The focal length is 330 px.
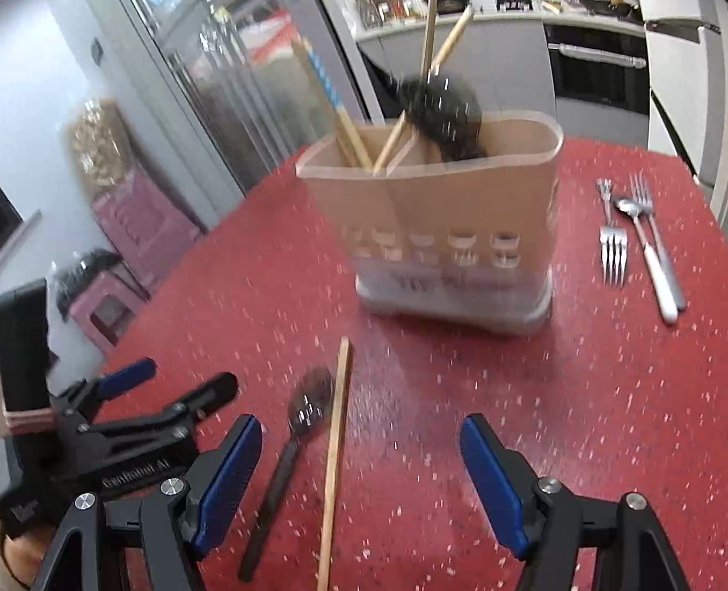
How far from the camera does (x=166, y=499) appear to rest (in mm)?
59

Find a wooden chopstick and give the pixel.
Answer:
[333, 482]

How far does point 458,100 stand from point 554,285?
0.160 metres

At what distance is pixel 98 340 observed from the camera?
1.166 metres

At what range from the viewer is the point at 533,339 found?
212mm

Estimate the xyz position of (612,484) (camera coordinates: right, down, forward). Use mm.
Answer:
(145, 103, 126)

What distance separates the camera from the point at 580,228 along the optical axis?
0.886 feet

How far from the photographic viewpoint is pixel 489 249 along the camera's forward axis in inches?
7.02

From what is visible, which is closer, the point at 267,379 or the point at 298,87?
the point at 267,379

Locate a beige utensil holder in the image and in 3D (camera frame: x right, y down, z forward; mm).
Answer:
(444, 221), at (44, -41, 176)

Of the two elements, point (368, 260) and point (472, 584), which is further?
point (368, 260)

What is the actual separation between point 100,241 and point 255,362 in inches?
57.97

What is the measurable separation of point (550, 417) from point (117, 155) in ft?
5.271

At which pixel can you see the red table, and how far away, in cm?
(610, 396), 16.3 cm

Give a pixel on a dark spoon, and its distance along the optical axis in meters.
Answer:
(292, 450), 0.207 meters

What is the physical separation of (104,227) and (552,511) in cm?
163.8

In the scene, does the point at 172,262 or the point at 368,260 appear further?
the point at 172,262

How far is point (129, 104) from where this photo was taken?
3.166 ft

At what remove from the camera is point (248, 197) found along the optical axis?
0.602 m

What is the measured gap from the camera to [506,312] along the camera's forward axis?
0.210 m

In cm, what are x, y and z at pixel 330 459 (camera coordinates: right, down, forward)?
(-2.2, 10.7, 19.8)
